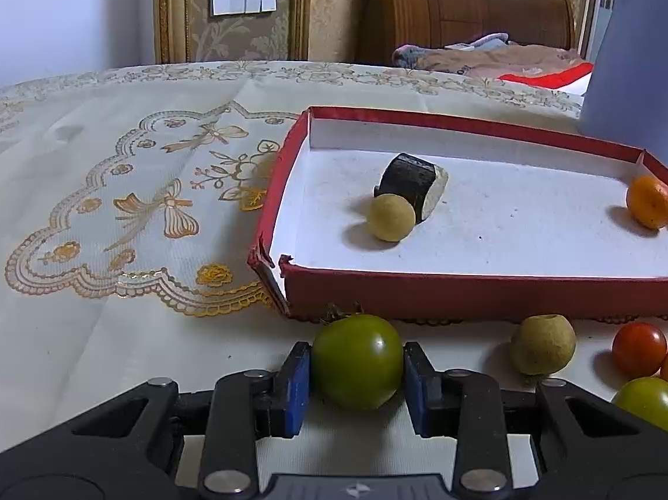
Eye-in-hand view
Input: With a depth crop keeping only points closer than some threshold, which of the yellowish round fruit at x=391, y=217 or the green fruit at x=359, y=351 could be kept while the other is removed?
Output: The green fruit
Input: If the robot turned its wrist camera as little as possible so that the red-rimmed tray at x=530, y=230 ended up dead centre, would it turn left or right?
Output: Right
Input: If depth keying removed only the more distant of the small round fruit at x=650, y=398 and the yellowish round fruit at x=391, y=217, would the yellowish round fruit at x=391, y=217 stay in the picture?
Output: No
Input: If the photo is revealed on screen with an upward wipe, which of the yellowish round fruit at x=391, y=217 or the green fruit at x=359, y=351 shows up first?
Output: The green fruit
